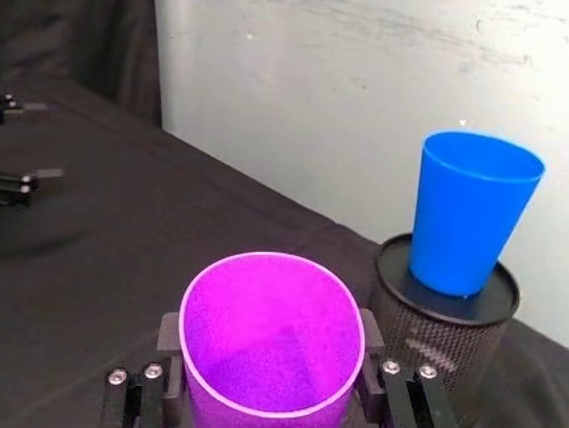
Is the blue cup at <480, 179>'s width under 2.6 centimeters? no
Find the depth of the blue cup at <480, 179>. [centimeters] 25.7 centimeters
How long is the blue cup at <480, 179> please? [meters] 0.095 meters
